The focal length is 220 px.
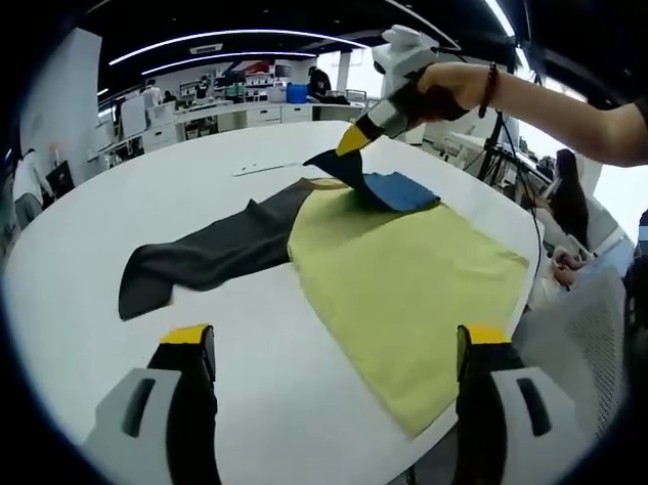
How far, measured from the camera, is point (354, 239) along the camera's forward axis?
0.302m

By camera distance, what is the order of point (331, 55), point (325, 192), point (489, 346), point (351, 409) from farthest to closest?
point (331, 55) → point (325, 192) → point (351, 409) → point (489, 346)

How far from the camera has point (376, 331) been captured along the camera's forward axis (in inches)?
7.85

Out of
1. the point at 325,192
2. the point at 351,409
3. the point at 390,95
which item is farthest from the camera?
the point at 325,192

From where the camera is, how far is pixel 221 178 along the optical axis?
0.446 meters

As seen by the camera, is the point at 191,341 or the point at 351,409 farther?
the point at 351,409

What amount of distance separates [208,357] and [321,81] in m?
4.365

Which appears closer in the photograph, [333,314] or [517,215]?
[333,314]

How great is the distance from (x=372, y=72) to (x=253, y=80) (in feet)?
10.461

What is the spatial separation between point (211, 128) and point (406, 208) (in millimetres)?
4927

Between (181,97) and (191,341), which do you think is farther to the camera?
(181,97)

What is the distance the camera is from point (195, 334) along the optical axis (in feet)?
0.282

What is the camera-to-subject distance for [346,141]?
0.789 feet

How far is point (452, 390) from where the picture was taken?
14.5cm

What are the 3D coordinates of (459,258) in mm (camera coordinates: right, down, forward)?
(207, 26, 286)

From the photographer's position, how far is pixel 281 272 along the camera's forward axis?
252 mm

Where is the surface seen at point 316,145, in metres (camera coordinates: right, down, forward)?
(-0.026, -0.320, 0.669)

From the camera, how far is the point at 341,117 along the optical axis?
2.769m

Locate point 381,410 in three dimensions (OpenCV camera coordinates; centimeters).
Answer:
(4.6, 14.3, 13.7)

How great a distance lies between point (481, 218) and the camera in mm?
393

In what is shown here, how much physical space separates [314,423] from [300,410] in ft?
0.052

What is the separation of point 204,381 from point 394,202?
39.7 cm

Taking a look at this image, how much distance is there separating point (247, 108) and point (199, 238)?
2221mm
